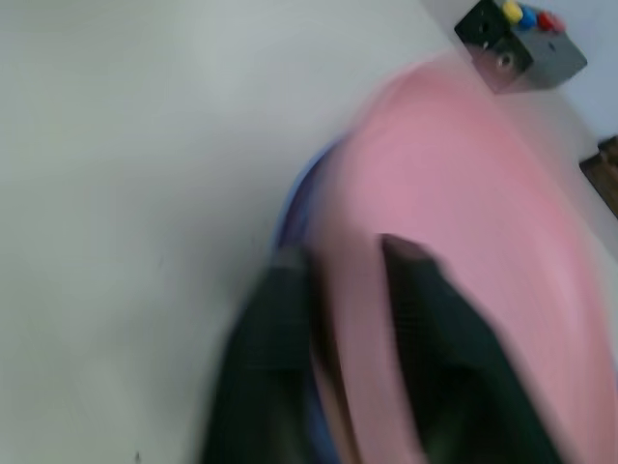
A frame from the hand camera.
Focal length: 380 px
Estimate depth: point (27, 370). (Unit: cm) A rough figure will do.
Around 10 centimeters.
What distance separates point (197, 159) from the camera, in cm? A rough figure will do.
It's about 16 centimeters away.
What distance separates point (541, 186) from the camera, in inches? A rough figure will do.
Approximately 8 inches.
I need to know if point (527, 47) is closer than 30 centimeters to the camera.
no
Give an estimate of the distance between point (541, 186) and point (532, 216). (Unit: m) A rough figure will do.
My estimate is 0.02 meters.
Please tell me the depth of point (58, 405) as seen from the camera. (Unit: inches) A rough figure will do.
It's roughly 4 inches from the lens.
